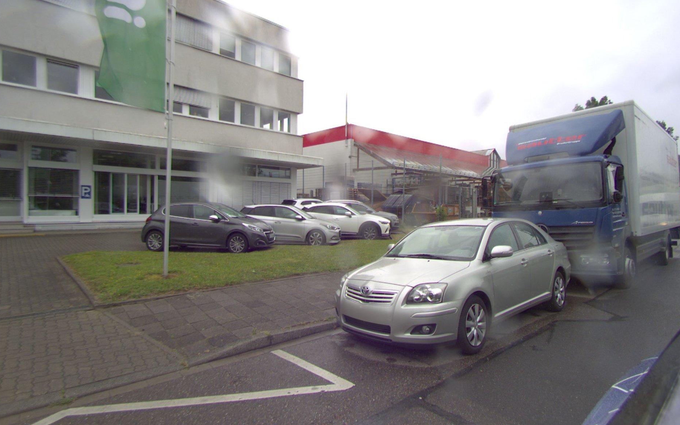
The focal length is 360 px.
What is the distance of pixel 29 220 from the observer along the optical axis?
14.9m

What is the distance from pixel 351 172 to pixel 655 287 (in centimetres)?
2888

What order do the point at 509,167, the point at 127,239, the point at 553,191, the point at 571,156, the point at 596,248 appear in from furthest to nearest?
the point at 127,239
the point at 553,191
the point at 509,167
the point at 571,156
the point at 596,248

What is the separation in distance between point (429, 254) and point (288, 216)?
8.37 meters

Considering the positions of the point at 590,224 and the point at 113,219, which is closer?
the point at 590,224

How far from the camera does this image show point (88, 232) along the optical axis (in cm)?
1489

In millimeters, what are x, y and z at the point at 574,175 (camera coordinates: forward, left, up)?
(8241, -5294, 819)

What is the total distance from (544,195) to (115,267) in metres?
8.98

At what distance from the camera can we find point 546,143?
779cm

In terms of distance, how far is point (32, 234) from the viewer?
1371 centimetres

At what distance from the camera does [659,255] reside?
10.5m

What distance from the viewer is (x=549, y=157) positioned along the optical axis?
7549 millimetres

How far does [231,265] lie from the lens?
26.5 feet

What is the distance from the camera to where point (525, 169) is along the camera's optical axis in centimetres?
778

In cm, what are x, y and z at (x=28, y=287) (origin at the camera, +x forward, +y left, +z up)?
(614, 537, -124)

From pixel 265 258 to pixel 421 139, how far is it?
122ft

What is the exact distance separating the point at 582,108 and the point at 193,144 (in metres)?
15.6

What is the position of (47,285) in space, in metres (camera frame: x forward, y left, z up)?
(6.33, 5.21, -1.24)

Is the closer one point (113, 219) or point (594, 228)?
point (594, 228)

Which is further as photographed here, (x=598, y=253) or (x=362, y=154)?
(x=362, y=154)

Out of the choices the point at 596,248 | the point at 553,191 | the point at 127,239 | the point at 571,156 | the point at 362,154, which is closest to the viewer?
the point at 596,248

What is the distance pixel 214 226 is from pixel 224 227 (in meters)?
0.28

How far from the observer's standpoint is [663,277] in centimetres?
823
